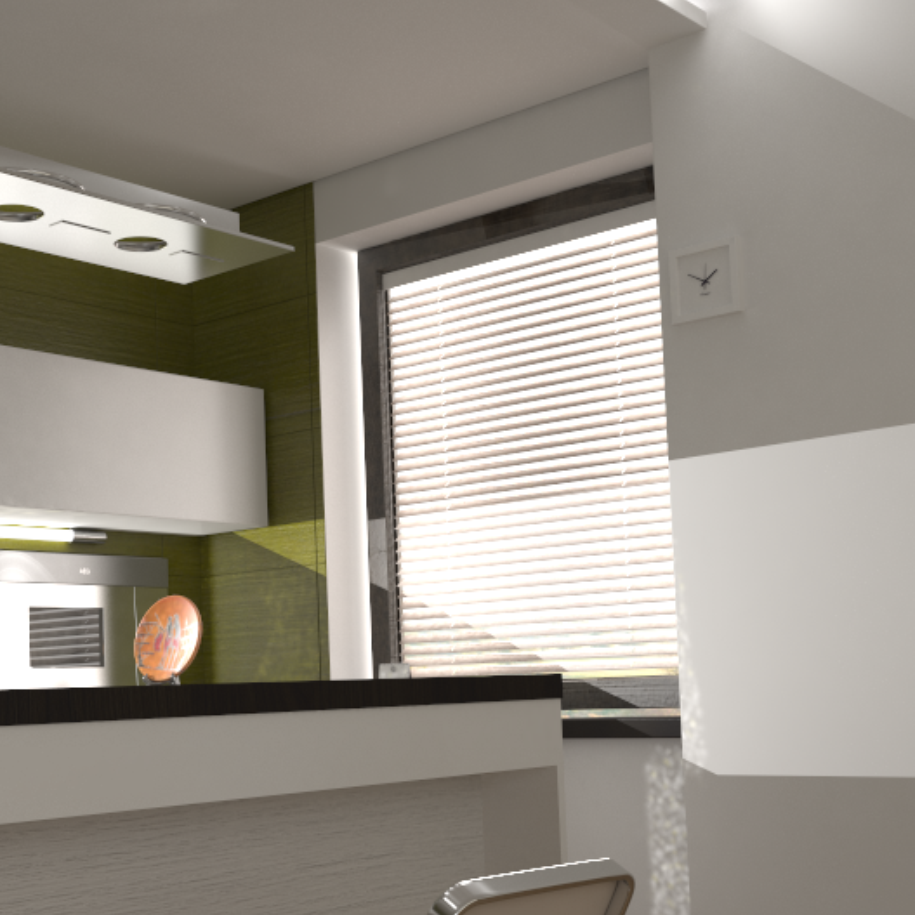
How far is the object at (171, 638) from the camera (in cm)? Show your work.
Edge pixels: (166, 595), (166, 681)
Physical span ≈ 17.6 cm
Span in pixels = 681 − 595 = 86 px
Focal length ≈ 1540 px
Distance from the camera = focal length × physical span / span in pixels = 1540 × 17.6 / 86 = 315.2 cm
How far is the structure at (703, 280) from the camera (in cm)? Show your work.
Edge pixels: (732, 235), (731, 313)
Physical span ≈ 18.6 cm
Span in pixels = √((732 − 731)² + (313 − 235)²) = 78 px
Distance from the camera = focal length × physical span / span in pixels = 1540 × 18.6 / 78 = 367.2 cm
